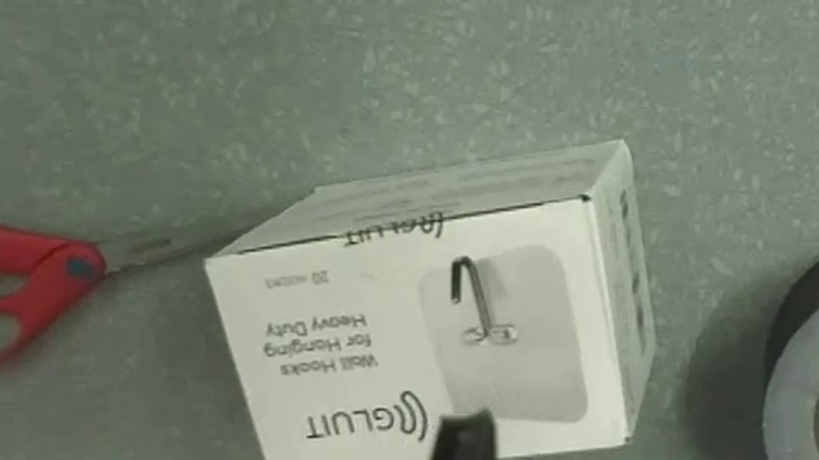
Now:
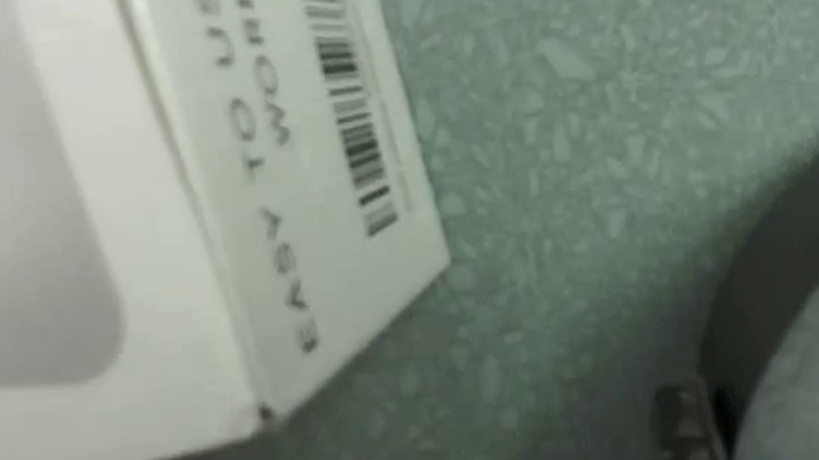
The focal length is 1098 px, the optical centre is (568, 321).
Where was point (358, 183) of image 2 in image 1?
[639, 329]
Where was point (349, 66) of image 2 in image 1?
[637, 279]
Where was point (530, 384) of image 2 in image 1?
[689, 402]
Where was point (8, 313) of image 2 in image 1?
[550, 398]
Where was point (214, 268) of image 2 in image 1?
[619, 391]
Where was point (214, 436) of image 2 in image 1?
[611, 442]
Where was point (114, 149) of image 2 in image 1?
[595, 354]
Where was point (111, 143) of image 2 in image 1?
[594, 352]
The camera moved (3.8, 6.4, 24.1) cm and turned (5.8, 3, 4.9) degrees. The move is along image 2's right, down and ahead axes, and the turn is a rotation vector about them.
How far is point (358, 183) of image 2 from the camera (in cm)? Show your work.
Match in image 1: (639, 329)
Lens distortion: small
Without the rotation = (639, 329) rotated by (-5.8, -3, -4.9) degrees = (587, 437)
Shift in y = 437 − 183 = 254 px
Pixels from centre = 437 − 321 = 116 px
Depth = (focal length × move down − pixels from centre × move ahead) / shift = (1098 × 6.4 − 116 × 24.1) / 254 = (7027.2 − 2795.6) / 254 = 4231.6 / 254 = 16.7 cm
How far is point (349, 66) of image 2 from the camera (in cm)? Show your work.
Match in image 1: (637, 279)
Lens distortion: small
Without the rotation = (637, 279) rotated by (-5.8, -3, -4.9) degrees = (580, 387)
Shift in y = 387 − 66 = 321 px
Pixels from centre = 387 − 321 = 66 px
Depth = (focal length × move down − pixels from centre × move ahead) / shift = (1098 × 6.4 − 66 × 24.1) / 321 = (7027.2 − 1590.6) / 321 = 5436.6 / 321 = 16.9 cm
